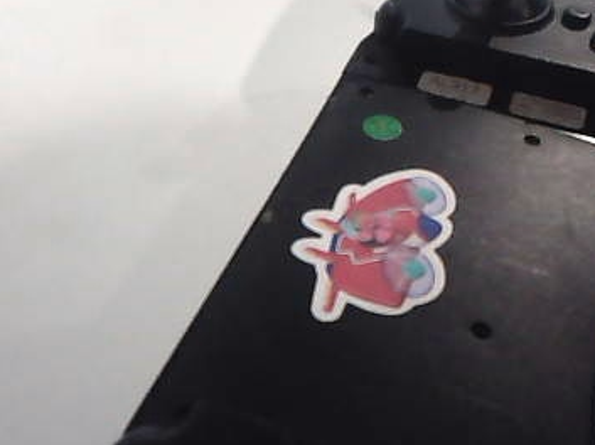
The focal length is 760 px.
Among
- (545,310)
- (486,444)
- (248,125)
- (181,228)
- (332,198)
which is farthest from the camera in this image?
(248,125)

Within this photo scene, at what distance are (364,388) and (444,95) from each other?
0.329 feet

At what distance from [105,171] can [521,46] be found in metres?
0.120

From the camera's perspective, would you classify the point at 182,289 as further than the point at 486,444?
Yes

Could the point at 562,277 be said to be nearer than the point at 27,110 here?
Yes

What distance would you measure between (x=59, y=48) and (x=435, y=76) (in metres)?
0.117

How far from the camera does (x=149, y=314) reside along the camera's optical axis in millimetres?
183

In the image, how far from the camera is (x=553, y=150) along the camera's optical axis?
0.632 feet

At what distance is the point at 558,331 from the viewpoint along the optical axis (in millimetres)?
150

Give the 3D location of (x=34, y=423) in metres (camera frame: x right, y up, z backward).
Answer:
(-0.053, -0.041, -0.160)

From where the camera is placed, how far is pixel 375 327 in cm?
14.9

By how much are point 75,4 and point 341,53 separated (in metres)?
0.091

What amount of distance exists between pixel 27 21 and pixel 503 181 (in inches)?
6.27

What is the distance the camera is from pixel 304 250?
16.3cm

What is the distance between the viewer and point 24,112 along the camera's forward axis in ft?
0.720

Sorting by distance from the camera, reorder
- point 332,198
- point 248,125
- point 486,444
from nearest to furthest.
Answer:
point 486,444, point 332,198, point 248,125

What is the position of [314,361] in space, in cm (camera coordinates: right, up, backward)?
(0.3, -2.6, -14.3)

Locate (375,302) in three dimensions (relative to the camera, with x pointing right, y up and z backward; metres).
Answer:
(0.016, -0.016, -0.154)

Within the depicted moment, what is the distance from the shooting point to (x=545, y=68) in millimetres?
206

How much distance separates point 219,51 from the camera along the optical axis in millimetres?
256

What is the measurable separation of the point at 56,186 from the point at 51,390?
2.36 inches

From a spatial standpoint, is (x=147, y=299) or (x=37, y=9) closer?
(x=147, y=299)

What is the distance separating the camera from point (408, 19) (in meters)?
0.217
